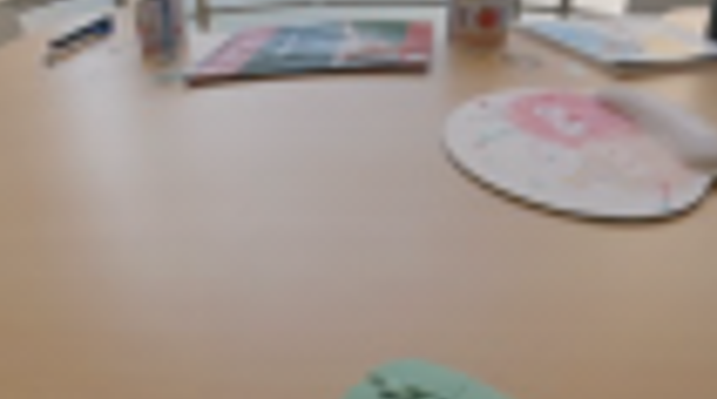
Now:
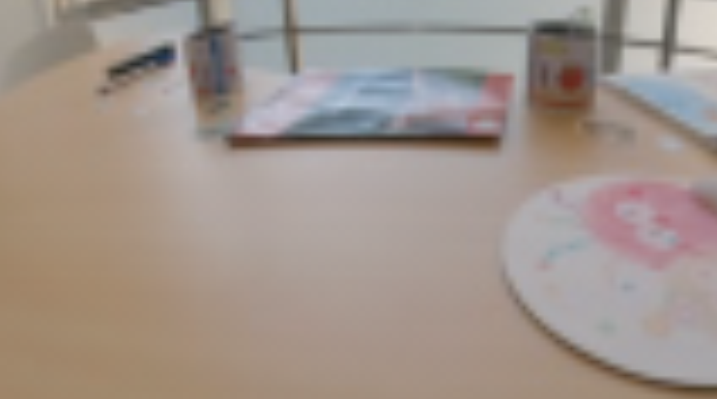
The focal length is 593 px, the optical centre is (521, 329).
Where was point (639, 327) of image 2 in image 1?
[562, 183]
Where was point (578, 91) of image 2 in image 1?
[494, 29]
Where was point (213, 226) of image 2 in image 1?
[185, 141]
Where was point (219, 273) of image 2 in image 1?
[200, 171]
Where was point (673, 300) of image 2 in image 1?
[587, 167]
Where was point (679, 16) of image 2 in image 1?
out of view
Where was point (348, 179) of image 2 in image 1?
[301, 100]
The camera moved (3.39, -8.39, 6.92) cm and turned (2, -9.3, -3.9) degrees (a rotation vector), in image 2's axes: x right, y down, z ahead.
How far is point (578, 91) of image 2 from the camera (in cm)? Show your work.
Same point in image 1: (494, 29)
Lens distortion: too large to triangulate
Depth by eye ≈ 55.3 cm
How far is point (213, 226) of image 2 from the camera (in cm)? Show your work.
Same point in image 1: (185, 141)
Lens distortion: too large to triangulate
Depth by eye ≈ 41.1 cm
